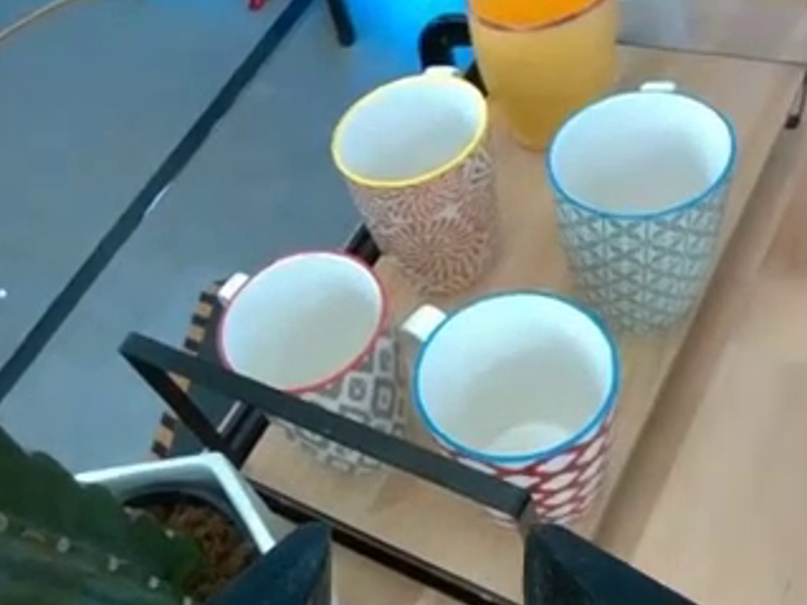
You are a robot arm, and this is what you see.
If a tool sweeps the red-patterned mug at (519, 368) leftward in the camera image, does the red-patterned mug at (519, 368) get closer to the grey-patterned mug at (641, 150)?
no
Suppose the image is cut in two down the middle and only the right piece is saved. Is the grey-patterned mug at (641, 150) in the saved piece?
yes
